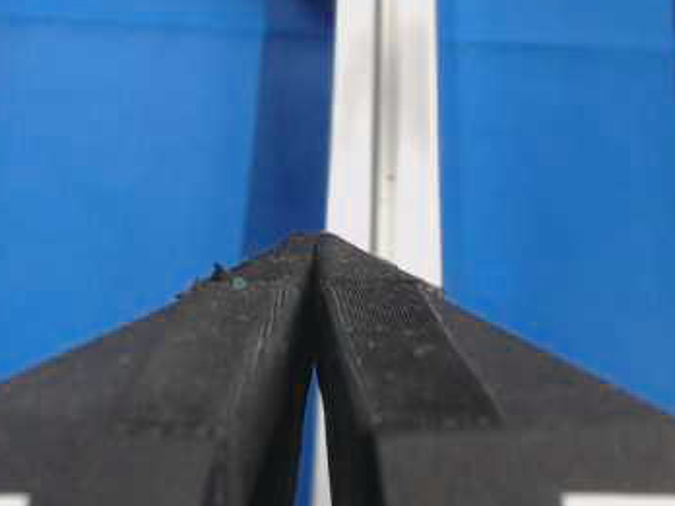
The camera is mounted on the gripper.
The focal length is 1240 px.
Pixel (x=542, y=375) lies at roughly 92 mm from the camera.
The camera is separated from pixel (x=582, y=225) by 365 mm.
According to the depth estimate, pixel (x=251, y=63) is 393 mm from the camera.
